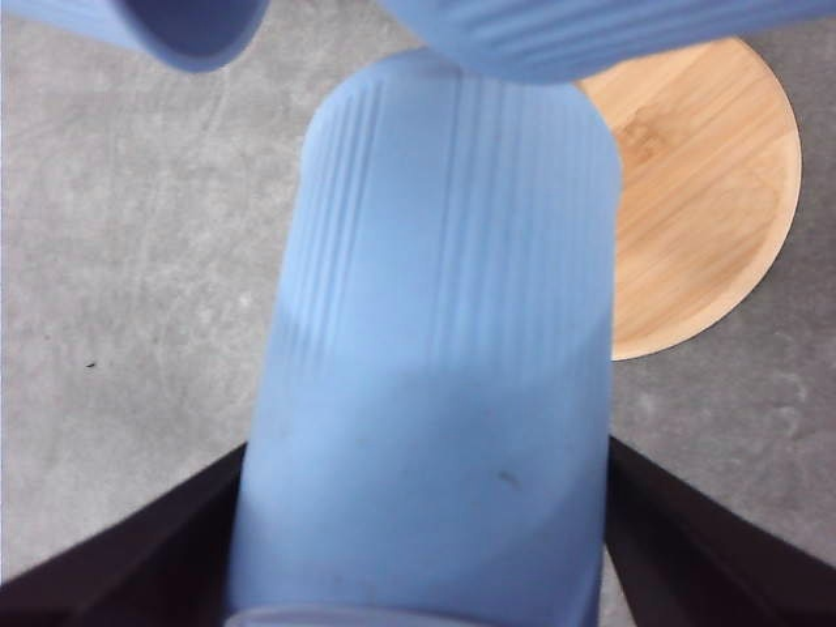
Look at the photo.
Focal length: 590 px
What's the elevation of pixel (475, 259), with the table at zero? Its height is 176 mm.
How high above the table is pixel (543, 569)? It's 172 mm up.
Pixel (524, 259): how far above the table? It's 171 mm up.
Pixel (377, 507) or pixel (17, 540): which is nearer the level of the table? It's pixel (17, 540).
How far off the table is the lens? The camera is at 252 mm.
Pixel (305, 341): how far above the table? It's 183 mm up.
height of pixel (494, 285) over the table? Its height is 175 mm.
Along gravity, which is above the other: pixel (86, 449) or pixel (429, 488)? Pixel (429, 488) is higher.
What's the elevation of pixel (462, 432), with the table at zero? It's 180 mm up.
